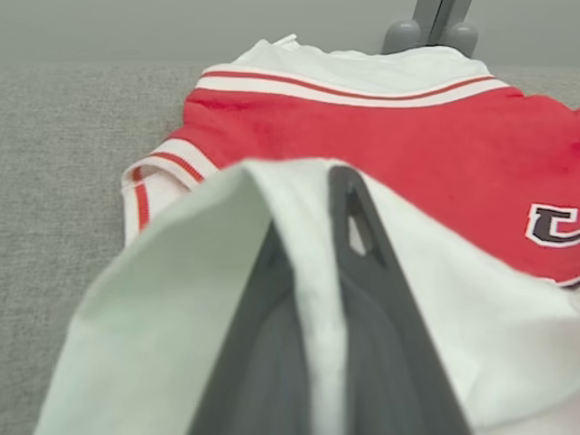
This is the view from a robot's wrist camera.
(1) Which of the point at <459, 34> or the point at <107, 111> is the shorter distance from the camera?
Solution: the point at <107, 111>
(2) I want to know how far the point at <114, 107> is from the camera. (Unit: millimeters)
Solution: 250 mm
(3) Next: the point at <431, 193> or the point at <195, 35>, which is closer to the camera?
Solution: the point at <431, 193>
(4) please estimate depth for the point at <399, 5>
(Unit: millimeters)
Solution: 559 mm
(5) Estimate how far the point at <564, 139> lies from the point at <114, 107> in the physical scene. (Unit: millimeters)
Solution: 209 mm
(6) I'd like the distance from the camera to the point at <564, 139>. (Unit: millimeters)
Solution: 247 mm
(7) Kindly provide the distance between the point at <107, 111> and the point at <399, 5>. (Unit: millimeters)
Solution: 411 mm
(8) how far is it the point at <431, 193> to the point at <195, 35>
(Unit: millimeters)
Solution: 414 mm
